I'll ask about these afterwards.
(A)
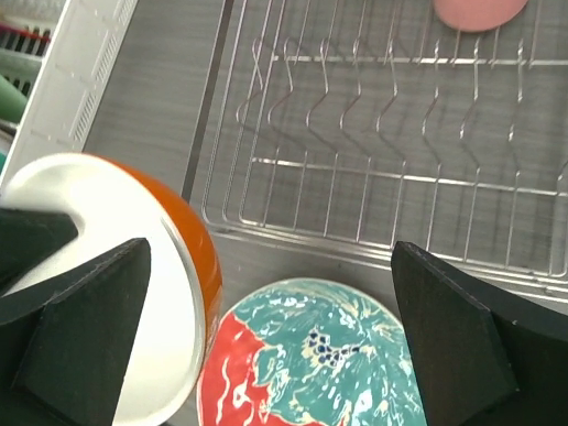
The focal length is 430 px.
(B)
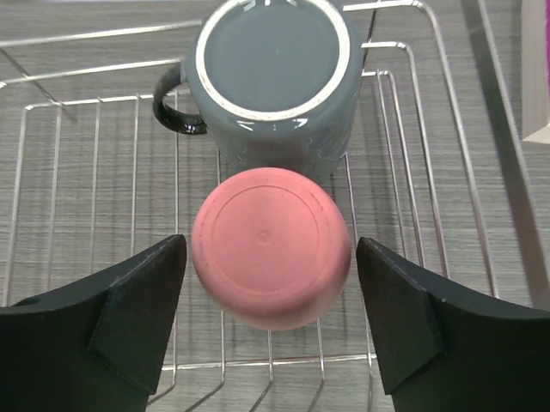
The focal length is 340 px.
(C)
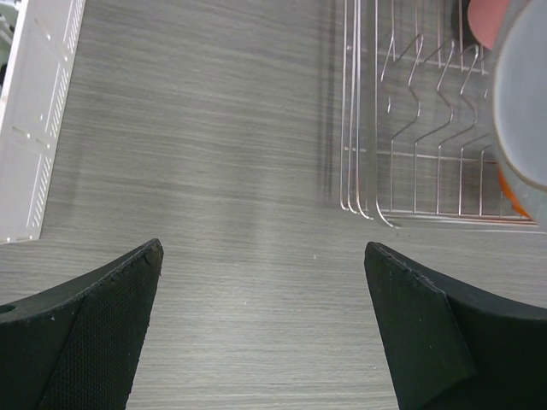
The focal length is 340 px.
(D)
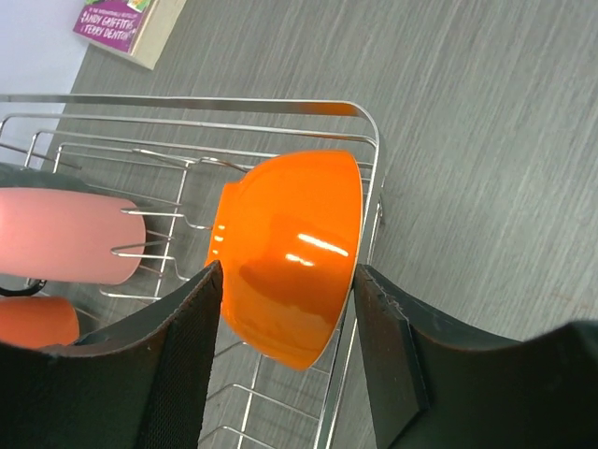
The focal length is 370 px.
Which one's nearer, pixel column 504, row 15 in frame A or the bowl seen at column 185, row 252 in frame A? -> bowl seen at column 185, row 252 in frame A
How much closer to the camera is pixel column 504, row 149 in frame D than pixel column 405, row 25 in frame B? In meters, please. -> 0.044
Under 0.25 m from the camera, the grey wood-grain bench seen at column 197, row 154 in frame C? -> No
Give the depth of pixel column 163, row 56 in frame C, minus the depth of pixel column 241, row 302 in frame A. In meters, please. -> -0.079
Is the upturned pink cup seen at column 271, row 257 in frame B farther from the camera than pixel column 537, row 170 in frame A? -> No
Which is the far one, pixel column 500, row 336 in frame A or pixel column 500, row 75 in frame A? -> pixel column 500, row 75 in frame A
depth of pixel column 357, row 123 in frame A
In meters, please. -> 0.423
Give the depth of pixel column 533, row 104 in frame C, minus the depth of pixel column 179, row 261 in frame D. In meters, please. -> -0.127
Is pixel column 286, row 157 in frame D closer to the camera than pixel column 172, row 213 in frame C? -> Yes
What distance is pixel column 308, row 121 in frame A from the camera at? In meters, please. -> 0.439
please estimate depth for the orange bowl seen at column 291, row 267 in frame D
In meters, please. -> 0.145
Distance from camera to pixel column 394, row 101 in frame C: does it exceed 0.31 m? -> Yes
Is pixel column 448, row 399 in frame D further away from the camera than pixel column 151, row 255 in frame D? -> No
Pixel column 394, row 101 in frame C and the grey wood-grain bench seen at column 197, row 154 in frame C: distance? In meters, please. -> 0.236
